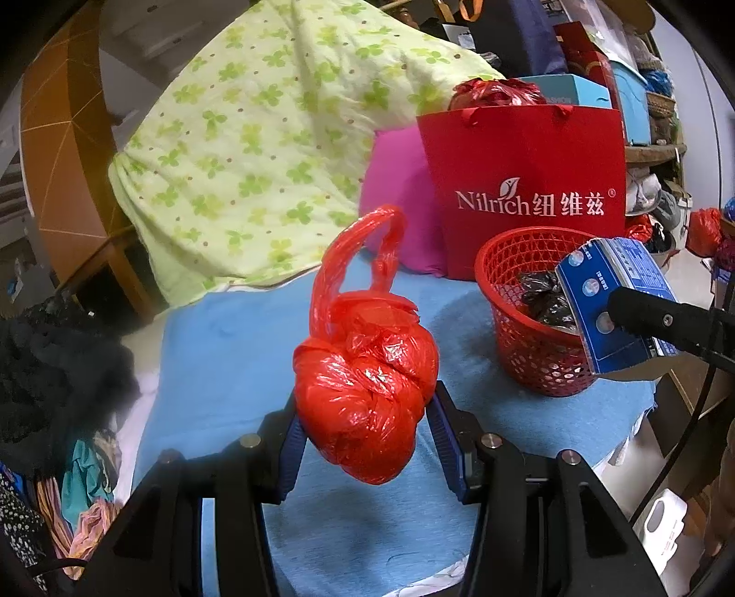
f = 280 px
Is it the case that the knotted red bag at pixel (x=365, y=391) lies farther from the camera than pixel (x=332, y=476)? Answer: No.
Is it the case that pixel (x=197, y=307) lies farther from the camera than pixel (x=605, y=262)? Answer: Yes.
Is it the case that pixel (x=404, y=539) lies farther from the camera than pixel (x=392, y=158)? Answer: No.
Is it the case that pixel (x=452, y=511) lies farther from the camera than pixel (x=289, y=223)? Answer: No.
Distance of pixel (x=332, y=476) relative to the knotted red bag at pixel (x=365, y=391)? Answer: 26.6cm.
